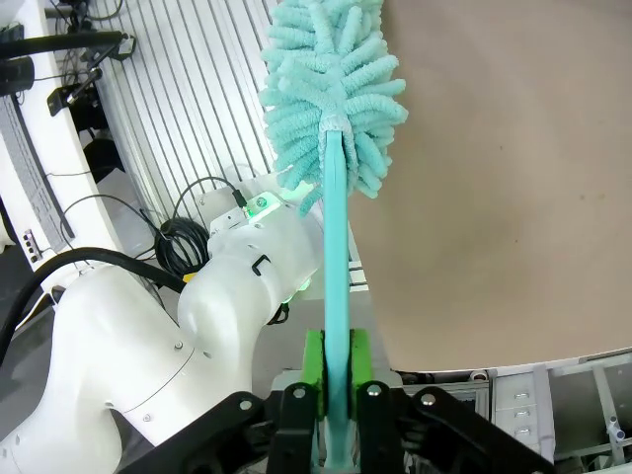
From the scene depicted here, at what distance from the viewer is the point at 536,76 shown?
262 millimetres

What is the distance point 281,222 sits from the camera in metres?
0.530

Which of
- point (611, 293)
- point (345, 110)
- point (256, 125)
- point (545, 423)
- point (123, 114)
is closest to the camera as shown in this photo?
point (345, 110)

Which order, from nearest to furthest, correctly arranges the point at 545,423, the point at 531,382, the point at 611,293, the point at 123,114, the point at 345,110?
1. the point at 345,110
2. the point at 611,293
3. the point at 123,114
4. the point at 545,423
5. the point at 531,382

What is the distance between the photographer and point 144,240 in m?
0.747

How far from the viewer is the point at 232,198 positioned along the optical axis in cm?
59.3

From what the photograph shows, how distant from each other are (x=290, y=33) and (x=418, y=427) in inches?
6.55

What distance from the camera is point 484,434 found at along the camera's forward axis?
79mm

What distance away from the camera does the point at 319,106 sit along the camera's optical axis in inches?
5.40

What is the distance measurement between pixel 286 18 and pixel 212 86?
1.446 feet

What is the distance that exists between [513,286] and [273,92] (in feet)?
1.134

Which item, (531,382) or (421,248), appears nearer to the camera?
(421,248)

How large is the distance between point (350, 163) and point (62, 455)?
0.363m

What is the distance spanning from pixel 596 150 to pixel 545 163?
0.061 meters

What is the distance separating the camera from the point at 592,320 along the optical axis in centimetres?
33.8

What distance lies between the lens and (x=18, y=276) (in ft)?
3.468

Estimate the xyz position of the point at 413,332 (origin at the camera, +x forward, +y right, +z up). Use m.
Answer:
(0.438, 0.126, -0.112)

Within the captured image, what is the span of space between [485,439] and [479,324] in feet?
1.188

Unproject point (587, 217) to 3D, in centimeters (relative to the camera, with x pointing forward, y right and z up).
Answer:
(29.7, 28.6, 2.9)

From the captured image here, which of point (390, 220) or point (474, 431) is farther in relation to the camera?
point (390, 220)

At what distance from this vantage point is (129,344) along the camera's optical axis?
284 mm

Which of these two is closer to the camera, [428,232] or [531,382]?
[428,232]

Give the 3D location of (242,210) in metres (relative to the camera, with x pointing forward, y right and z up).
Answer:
(0.567, -0.118, 0.056)
